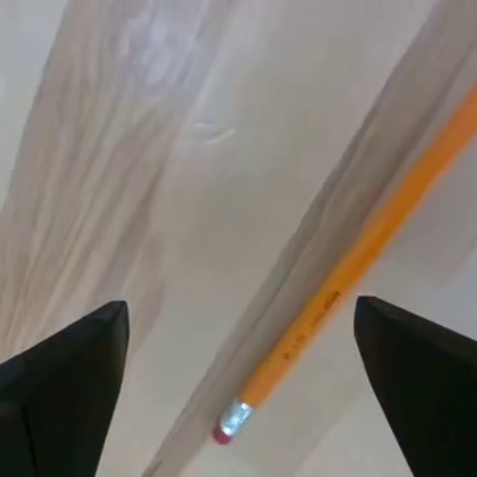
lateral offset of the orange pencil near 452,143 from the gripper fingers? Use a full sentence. Laterally, the orange pencil near 452,143 lies away from the gripper tips by 5.5 cm right.
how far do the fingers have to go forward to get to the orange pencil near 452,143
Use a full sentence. Looking down the gripper's axis, the fingertips are behind the orange pencil near 452,143 by 1.5 cm.
